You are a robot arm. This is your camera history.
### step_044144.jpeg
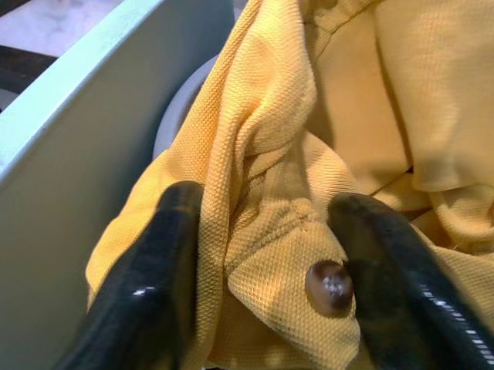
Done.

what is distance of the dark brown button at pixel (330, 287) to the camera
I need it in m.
0.068 metres.
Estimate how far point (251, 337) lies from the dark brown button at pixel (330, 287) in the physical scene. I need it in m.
0.028 metres.
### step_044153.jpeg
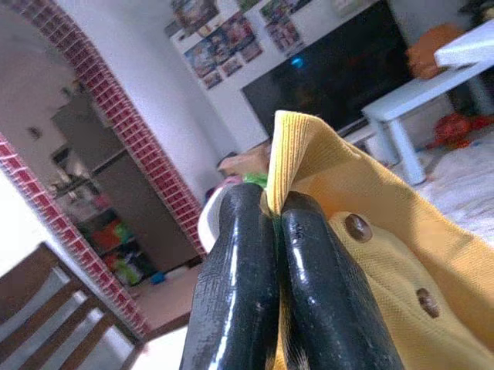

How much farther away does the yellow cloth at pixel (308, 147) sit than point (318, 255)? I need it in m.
0.031 metres.
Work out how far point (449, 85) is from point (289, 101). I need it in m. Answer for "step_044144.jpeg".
0.050 metres.
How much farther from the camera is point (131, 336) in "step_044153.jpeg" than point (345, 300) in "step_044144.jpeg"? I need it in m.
0.965 metres.
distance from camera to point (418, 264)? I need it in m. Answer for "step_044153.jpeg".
0.117 metres.
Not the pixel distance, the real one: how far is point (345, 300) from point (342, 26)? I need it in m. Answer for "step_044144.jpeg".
0.098 metres.
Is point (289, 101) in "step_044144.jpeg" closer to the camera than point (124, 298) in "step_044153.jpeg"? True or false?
True.
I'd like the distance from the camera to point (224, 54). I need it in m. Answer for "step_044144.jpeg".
0.098 metres.
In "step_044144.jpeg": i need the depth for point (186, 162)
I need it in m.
0.101 metres.
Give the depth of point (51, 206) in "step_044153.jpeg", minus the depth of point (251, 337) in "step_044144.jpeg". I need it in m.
1.063 metres.
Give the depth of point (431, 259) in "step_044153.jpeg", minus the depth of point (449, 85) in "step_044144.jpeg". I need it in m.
0.030 metres.
